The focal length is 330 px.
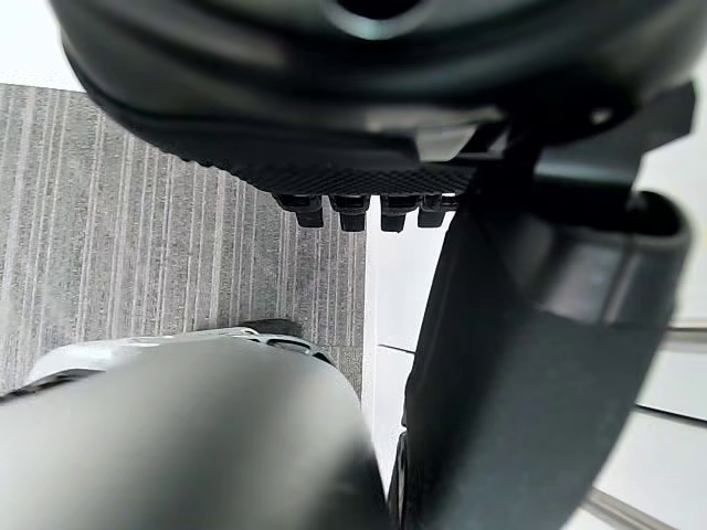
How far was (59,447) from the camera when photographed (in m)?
0.095

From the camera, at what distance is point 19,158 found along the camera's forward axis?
558 millimetres

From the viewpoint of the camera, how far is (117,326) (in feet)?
1.873

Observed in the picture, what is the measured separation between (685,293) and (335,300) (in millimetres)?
563

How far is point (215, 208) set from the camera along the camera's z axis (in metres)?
0.626

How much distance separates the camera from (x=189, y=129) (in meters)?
0.063

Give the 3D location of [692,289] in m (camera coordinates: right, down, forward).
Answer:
(0.130, 0.004, 0.133)

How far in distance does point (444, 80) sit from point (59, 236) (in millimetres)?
755

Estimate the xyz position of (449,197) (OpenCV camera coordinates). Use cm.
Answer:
(2.4, -2.6, 10.3)

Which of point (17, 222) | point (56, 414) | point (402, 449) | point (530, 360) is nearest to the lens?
point (530, 360)

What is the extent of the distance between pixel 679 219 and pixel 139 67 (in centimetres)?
8.6

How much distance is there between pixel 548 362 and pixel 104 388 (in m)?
0.171

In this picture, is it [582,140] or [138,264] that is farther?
[138,264]

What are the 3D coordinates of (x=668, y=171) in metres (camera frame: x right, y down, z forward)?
(0.131, -0.048, 0.145)

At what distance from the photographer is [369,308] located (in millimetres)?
630

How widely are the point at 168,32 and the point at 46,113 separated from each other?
31.89 inches

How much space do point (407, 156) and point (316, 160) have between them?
0.065 ft

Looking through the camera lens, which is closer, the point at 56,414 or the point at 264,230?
the point at 56,414

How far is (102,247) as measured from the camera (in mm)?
576

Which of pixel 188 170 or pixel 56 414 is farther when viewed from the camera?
pixel 188 170

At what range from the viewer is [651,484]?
0.138m

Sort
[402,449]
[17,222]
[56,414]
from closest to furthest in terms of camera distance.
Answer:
[402,449], [56,414], [17,222]

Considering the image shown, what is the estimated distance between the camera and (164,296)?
23.30 inches
